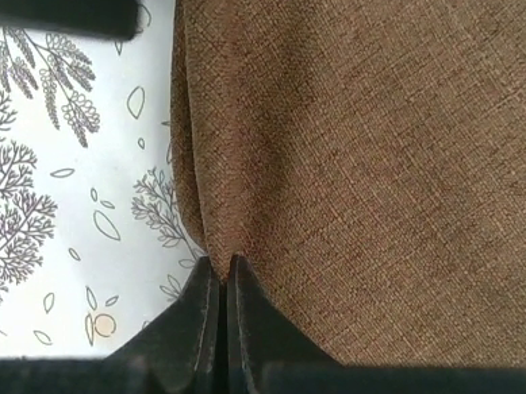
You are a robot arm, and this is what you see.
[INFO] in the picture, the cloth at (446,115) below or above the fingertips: Above.
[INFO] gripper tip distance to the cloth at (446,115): 0.075 metres.
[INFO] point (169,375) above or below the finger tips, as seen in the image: Below.
